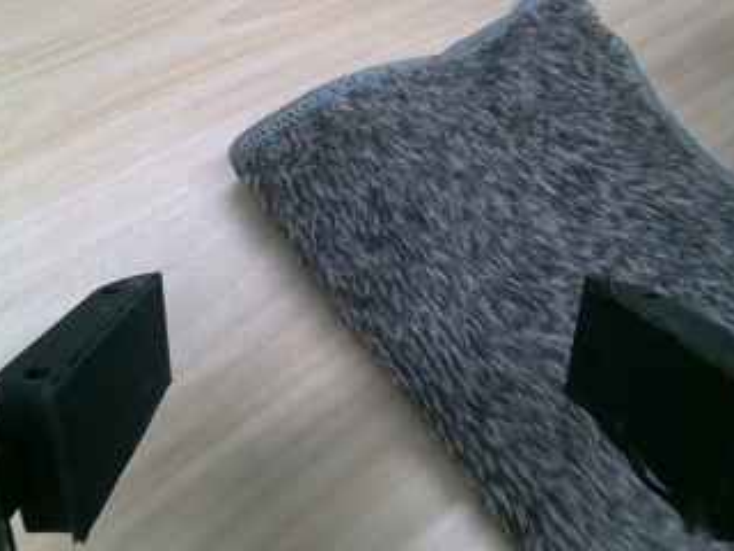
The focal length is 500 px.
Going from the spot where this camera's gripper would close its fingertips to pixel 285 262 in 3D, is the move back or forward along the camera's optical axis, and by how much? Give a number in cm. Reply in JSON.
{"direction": "forward", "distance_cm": 2.1}

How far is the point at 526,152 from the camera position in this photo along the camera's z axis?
0.513 feet

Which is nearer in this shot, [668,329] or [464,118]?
[668,329]

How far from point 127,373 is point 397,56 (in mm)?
137

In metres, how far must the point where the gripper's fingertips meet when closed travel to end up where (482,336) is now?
0.037

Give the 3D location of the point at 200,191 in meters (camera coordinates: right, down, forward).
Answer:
(-0.047, -0.024, 0.137)

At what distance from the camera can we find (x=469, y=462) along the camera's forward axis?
12.2 centimetres

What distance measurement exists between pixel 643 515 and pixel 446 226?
8.6 cm

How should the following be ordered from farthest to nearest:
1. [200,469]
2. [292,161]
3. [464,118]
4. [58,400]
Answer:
[464,118] → [292,161] → [200,469] → [58,400]

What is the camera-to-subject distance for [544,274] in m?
0.144

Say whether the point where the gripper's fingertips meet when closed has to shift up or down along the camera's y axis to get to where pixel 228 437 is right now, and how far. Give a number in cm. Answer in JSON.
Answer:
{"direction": "down", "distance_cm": 3.1}

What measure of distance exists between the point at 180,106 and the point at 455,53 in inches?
3.54

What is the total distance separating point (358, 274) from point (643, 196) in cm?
9.6

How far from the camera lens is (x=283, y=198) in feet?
0.429

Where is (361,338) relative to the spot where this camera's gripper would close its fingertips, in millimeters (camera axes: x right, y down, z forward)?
(-2, 9, 17)

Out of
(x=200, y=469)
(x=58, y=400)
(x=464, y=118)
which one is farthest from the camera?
(x=464, y=118)

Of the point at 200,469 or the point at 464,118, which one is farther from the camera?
the point at 464,118

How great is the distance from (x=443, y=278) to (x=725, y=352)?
73 millimetres

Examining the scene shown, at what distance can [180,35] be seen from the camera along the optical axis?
0.153 m

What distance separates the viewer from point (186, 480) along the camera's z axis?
0.367 feet

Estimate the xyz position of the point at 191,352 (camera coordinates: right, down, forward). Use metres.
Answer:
(-0.044, 0.019, 0.122)

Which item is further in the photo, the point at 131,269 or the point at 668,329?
the point at 131,269

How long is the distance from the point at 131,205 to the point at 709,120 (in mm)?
198

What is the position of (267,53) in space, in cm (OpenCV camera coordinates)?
(-3.2, -7.1, 15.7)

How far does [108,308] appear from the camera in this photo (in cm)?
7.6

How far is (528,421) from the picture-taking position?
0.127m

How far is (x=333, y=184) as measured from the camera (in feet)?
0.442
